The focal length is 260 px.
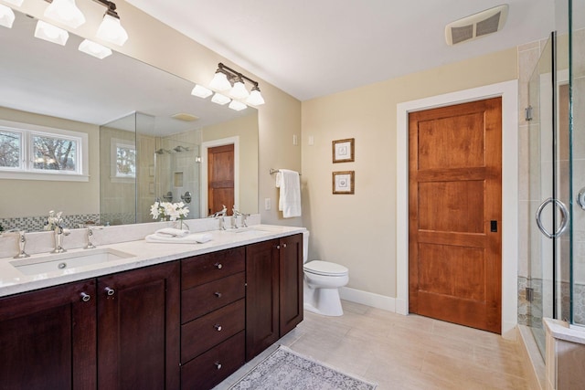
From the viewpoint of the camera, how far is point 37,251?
128cm

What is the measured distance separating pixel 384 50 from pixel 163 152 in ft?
6.24

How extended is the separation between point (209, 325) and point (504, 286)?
7.45ft

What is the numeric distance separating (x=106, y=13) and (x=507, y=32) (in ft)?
8.59

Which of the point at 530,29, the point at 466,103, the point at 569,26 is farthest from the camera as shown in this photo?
the point at 466,103

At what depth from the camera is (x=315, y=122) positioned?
3119 mm

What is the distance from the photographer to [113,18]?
142 centimetres

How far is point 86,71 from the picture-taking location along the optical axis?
1.47 metres

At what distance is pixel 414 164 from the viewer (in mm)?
2551

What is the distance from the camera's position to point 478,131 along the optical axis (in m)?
2.25

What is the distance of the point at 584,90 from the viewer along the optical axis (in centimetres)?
138

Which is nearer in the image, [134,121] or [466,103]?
[134,121]

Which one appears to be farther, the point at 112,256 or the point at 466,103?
the point at 466,103

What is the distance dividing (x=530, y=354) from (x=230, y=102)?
112 inches

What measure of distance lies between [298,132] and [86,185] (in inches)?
87.3

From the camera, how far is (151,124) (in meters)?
1.79

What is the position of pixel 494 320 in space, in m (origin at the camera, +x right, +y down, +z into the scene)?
(1.69, 1.05, 2.19)

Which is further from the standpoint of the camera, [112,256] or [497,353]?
[497,353]

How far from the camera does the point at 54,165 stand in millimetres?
1365

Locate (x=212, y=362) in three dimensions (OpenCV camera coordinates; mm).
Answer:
(-450, 942, 1474)

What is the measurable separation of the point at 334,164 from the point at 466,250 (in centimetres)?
151

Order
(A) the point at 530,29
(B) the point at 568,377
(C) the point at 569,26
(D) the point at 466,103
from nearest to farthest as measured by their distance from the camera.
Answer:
(B) the point at 568,377 < (C) the point at 569,26 < (A) the point at 530,29 < (D) the point at 466,103

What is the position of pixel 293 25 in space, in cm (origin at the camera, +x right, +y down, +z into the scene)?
(1, -118, 182)
